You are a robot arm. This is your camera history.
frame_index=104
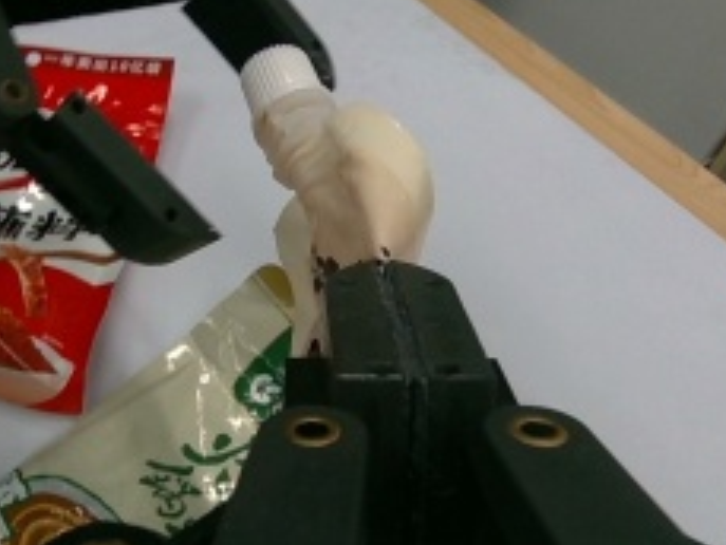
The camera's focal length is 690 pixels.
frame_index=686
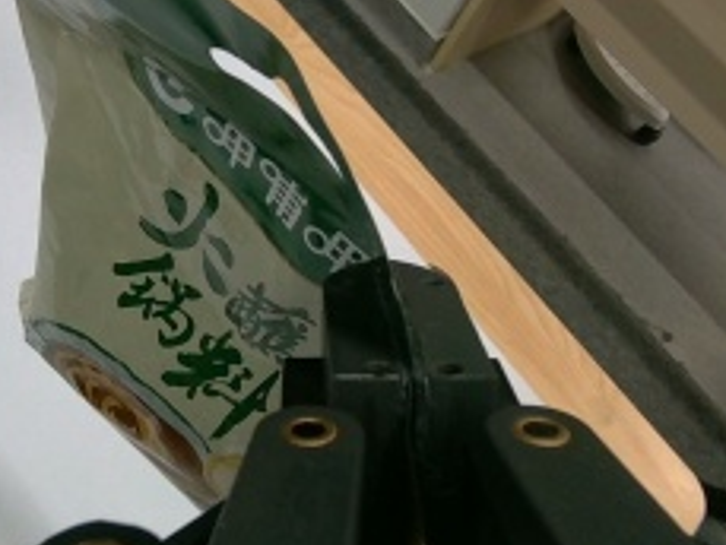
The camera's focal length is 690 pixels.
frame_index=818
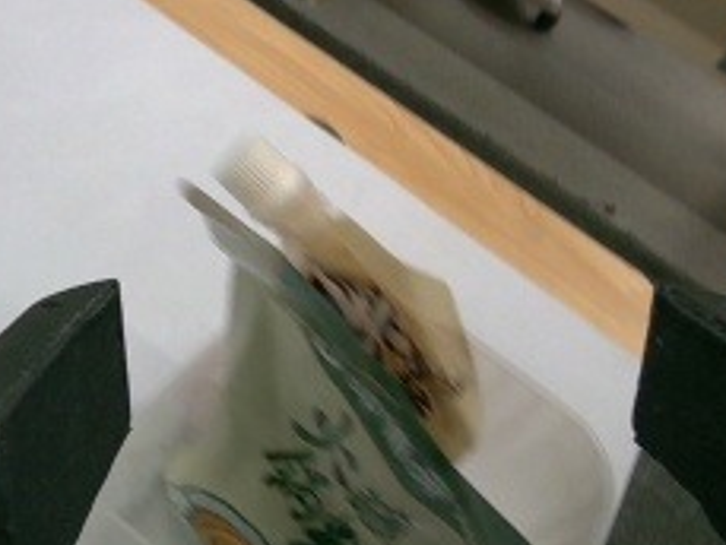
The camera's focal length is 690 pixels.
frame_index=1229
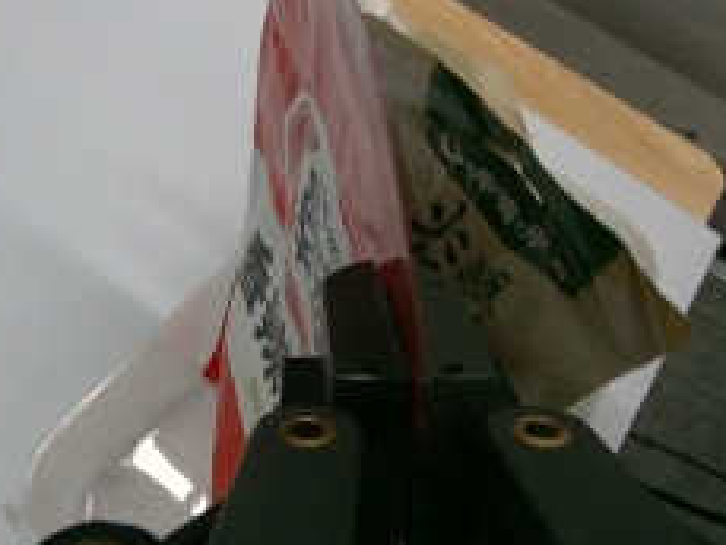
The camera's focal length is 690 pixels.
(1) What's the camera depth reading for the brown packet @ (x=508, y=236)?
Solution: around 19.9 centimetres
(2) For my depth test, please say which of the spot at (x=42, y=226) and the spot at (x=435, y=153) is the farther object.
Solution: the spot at (x=42, y=226)
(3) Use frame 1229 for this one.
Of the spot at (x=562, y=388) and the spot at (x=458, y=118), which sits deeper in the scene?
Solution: the spot at (x=562, y=388)
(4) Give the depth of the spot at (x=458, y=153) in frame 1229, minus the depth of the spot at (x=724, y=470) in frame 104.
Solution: -11.6 centimetres
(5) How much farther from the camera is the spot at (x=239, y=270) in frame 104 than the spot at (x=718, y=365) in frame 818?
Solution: 24.6 centimetres
